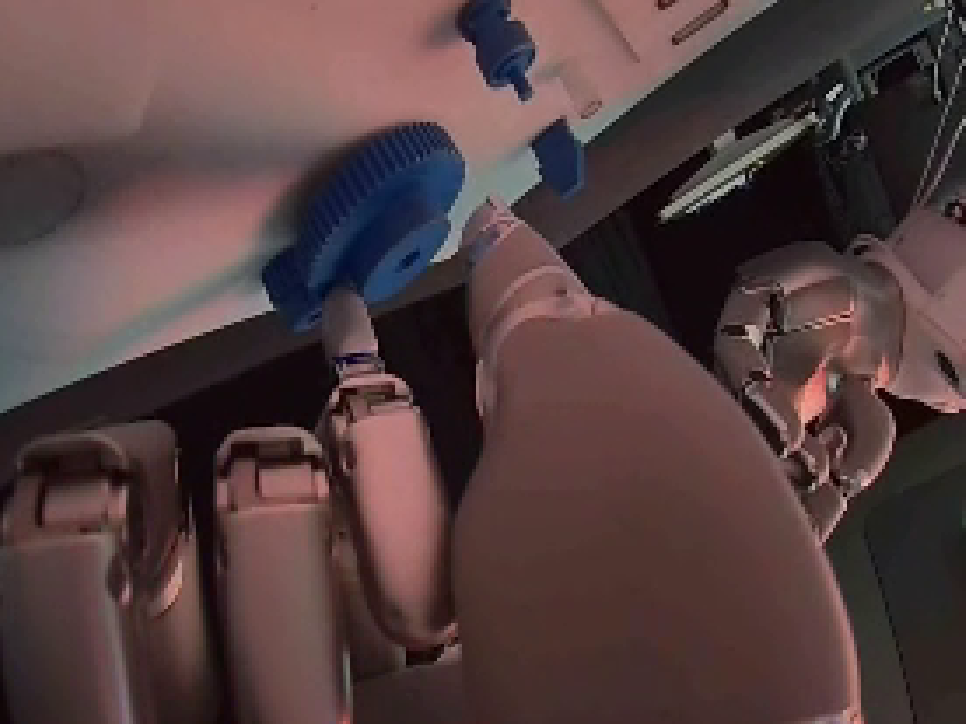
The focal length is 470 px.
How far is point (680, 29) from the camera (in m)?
0.14
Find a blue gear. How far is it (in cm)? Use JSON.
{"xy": [376, 225], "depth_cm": 13.4}
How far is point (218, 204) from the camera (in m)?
0.11
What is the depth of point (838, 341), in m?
0.22
